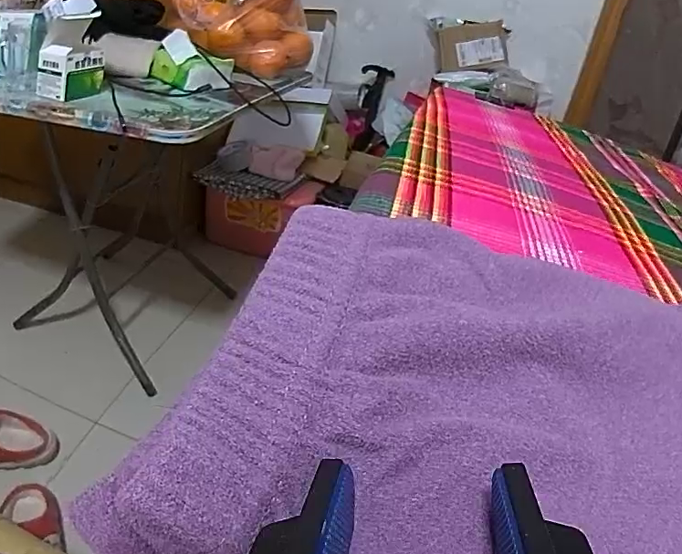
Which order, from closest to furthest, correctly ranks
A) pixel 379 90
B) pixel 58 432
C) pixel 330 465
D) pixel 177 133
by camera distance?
pixel 330 465 < pixel 177 133 < pixel 58 432 < pixel 379 90

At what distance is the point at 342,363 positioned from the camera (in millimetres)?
140

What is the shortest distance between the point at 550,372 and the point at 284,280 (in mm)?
83

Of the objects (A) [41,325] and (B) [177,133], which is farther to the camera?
(A) [41,325]

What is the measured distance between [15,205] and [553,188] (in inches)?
68.43

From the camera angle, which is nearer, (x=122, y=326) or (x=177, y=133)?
(x=177, y=133)

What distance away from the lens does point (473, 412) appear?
0.447 ft

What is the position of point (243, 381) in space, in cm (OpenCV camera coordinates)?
(-2.3, 2.4, 12.9)

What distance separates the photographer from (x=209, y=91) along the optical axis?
0.915 meters

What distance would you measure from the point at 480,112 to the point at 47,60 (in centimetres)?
66.0

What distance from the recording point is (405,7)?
1613 mm

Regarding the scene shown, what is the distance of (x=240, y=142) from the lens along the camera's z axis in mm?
1576

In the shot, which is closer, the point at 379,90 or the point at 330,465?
the point at 330,465

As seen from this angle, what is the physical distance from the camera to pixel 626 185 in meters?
0.451

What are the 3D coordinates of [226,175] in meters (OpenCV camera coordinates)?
(-0.316, -0.278, 1.511)

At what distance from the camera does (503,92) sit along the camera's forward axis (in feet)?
4.671

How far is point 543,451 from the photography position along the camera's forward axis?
0.432 feet

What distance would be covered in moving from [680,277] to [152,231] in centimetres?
144.2

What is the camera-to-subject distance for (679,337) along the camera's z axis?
182 millimetres

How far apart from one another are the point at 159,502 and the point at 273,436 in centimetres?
3.0

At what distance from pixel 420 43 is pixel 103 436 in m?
1.407

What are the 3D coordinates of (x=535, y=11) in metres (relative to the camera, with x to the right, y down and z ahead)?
(0.555, -0.822, 1.504)

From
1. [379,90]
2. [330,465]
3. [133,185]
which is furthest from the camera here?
[379,90]
